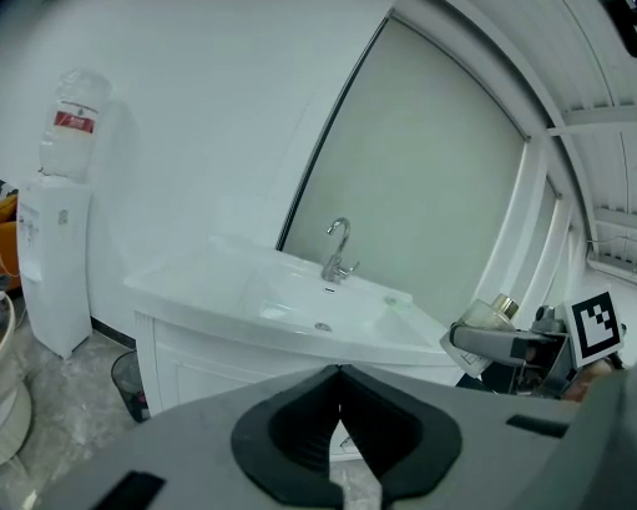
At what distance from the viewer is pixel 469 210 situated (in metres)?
1.092

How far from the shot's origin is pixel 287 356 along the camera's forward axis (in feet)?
1.182

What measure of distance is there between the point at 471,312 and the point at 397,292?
0.810 metres

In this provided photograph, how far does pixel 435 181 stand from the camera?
1015 mm

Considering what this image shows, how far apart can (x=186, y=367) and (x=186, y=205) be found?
0.649 m

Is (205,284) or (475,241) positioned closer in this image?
(205,284)

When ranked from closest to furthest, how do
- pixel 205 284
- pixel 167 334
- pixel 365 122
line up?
pixel 167 334, pixel 205 284, pixel 365 122

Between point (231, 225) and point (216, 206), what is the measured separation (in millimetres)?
100

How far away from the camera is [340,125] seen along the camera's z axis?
883mm

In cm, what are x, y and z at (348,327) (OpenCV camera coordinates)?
(12.0, 29.4, 72.2)

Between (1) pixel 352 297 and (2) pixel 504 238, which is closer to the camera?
(1) pixel 352 297

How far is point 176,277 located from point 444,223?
1.360m

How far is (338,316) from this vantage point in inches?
29.21

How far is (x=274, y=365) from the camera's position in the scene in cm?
36.4

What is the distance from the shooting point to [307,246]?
38.33 inches

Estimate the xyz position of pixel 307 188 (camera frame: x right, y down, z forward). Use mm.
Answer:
(-58, -329, 922)

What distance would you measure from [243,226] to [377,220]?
0.679 m

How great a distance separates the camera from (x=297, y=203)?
92.4cm

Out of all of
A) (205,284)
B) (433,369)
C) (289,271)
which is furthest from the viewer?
(289,271)

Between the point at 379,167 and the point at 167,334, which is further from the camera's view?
the point at 379,167

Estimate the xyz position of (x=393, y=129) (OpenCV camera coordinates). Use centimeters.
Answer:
(40.3, -71.9, 92.0)

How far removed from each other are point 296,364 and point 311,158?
840 millimetres

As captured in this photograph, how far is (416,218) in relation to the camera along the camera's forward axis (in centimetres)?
104.2
